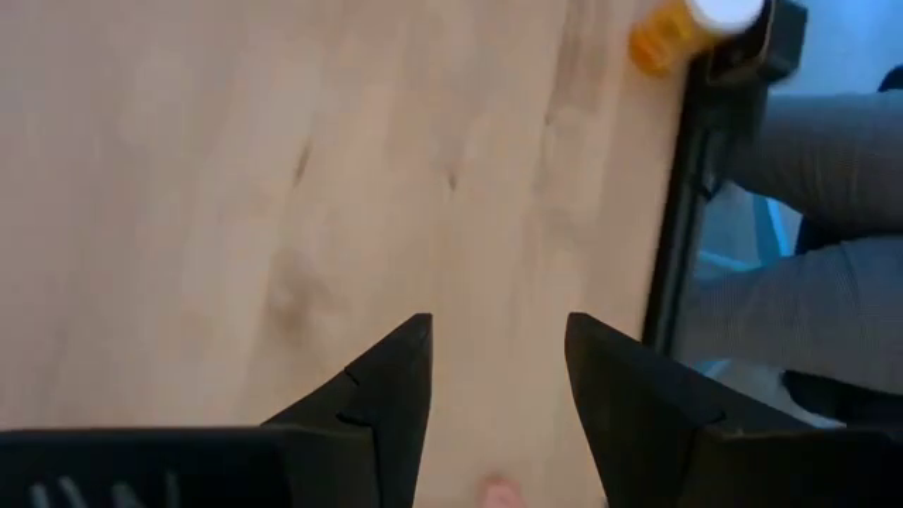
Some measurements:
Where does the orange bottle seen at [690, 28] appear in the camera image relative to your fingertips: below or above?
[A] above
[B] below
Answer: A
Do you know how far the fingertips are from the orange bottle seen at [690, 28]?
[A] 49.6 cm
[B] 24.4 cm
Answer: B
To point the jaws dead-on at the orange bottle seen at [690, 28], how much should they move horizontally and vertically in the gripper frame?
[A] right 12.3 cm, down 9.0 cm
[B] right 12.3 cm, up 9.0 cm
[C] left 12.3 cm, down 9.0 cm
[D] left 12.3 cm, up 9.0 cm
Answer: B
